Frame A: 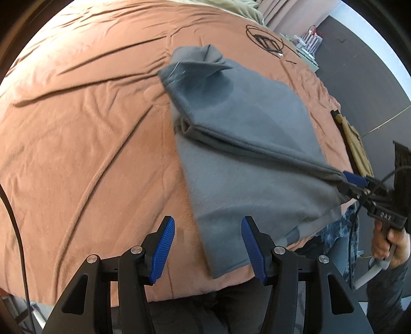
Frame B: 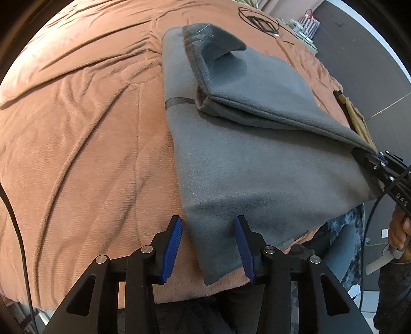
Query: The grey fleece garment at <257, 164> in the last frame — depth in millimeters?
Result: The picture puts the grey fleece garment at <257, 164> in the last frame at a depth of 127 millimetres.
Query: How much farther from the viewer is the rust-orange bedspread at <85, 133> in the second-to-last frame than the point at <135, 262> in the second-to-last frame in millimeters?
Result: The distance from the camera to the rust-orange bedspread at <85, 133> in the second-to-last frame exceeds that to the point at <135, 262> in the second-to-last frame by 79 millimetres.
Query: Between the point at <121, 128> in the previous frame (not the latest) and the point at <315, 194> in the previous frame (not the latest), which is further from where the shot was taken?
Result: Between the point at <315, 194> in the previous frame (not the latest) and the point at <121, 128> in the previous frame (not the latest), the greater distance from the camera belongs to the point at <315, 194> in the previous frame (not the latest).
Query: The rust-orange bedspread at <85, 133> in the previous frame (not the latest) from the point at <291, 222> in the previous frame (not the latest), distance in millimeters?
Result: distance from the rust-orange bedspread at <85, 133> in the previous frame (not the latest) to the point at <291, 222> in the previous frame (not the latest) is roughly 277 millimetres
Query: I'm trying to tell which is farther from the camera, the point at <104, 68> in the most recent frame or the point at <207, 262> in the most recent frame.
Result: Of the point at <104, 68> in the most recent frame and the point at <207, 262> in the most recent frame, the more distant from the viewpoint is the point at <104, 68> in the most recent frame.
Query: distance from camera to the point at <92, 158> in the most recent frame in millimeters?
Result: Relative to the camera, the point at <92, 158> in the most recent frame sits at a depth of 116 millimetres.
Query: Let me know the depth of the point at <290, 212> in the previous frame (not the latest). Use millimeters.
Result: The depth of the point at <290, 212> in the previous frame (not the latest) is 171 millimetres.
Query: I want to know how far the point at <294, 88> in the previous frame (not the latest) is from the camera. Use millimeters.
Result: The depth at the point at <294, 88> in the previous frame (not the latest) is 367 millimetres.
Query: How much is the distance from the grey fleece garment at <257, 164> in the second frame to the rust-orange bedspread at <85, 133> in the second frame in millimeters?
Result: The distance separating the grey fleece garment at <257, 164> in the second frame and the rust-orange bedspread at <85, 133> in the second frame is roughly 162 millimetres.
